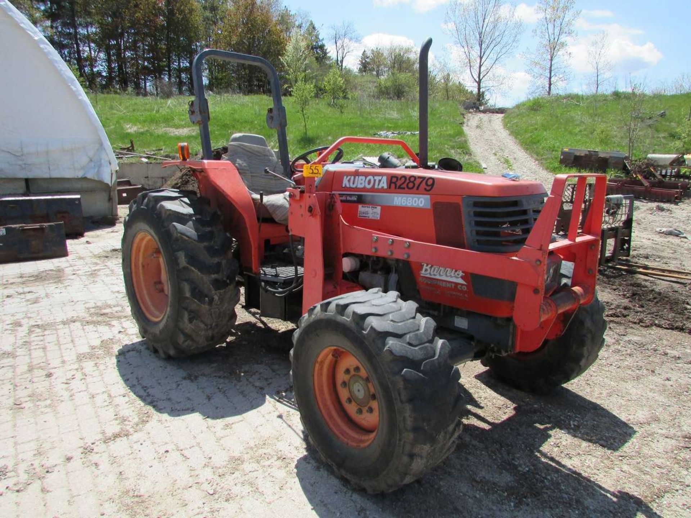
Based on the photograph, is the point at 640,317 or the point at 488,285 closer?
the point at 488,285

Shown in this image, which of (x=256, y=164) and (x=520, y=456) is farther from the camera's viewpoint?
(x=256, y=164)

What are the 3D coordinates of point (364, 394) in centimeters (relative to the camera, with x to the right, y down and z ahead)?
(10, 70, 266)

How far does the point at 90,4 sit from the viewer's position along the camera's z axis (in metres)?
37.4

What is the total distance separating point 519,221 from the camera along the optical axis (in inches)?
114

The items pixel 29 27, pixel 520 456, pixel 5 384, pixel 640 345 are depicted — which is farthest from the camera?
pixel 29 27

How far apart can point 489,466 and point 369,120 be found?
23.9 meters

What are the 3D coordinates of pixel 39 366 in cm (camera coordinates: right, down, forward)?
(-239, 84, 404)

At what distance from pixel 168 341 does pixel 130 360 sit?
433mm

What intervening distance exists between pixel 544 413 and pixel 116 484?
2645 millimetres

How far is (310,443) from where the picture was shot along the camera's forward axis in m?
3.05

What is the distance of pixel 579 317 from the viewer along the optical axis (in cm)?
337

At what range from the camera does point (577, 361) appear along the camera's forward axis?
11.2ft

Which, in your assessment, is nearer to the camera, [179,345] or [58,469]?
[58,469]

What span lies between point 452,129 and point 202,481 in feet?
71.3

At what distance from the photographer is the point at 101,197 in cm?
1041

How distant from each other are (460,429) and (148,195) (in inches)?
122

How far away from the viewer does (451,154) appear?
18.2 metres

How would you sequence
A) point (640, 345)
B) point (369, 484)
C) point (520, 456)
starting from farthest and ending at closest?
point (640, 345) > point (520, 456) > point (369, 484)

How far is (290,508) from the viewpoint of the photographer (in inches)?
98.9

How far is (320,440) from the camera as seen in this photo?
2.76m

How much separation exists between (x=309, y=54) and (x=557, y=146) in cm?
2477

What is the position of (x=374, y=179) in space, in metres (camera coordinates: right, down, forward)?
(0.18, -0.50, 3.29)
